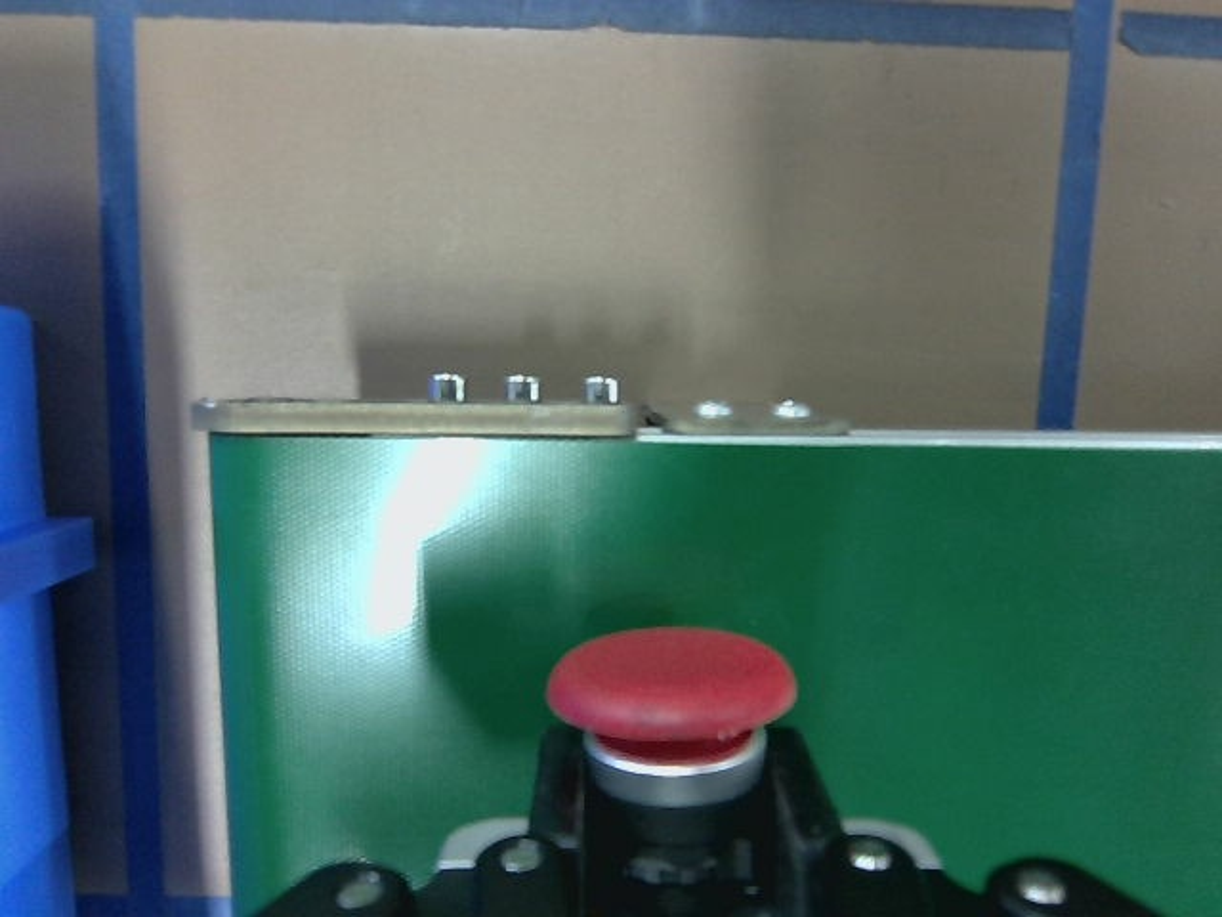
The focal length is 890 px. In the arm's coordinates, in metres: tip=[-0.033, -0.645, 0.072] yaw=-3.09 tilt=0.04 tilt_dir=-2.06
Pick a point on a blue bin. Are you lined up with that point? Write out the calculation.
Blue bin: pixel (44, 553)
Spot straight below the gripper: (684, 779)
Offset right in the image ~ -0.144 m
Offset up in the image ~ 0.036 m
Image right, in the arm's axes = (cos(yaw), sin(yaw)) = (cos(-3.09), sin(-3.09)) = (-0.999, -0.052)
Image up, in the arm's axes = (-sin(yaw), cos(yaw)) = (0.052, -0.999)
Move = offset right * image right + offset up * image up = -0.144 * (-0.999, -0.052) + 0.036 * (0.052, -0.999) = (0.146, -0.028) m
Target = tip + move = (-0.033, -0.645) + (0.146, -0.028) = (0.113, -0.673) m
Distance to move = sqrt(0.146**2 + (-0.028)**2) = 0.149 m
Lined up (within 0.02 m)? 0.149 >= 0.02, so no
